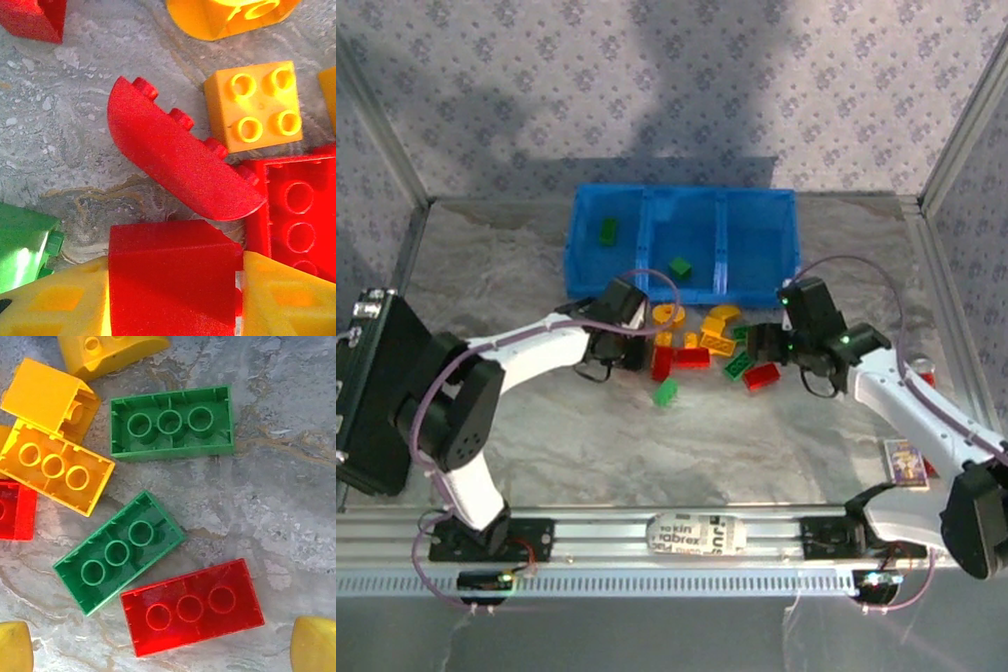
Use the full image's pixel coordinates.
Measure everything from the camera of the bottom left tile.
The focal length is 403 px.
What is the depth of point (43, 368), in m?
0.216
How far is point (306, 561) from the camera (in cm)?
20.4
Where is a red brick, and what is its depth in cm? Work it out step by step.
Position in the image: (192, 608)
Edges: (129, 624), (255, 590)
Size in the image = √((255 - 129)² + (624 - 590)²) = 131 px
True size ≈ 6.3 cm
Depth = focal length · true size / size in the image = 403 · 6.3 / 131 = 19.4 cm
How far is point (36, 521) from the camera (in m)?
0.239
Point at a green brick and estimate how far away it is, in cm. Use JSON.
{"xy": [119, 552], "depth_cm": 21.0}
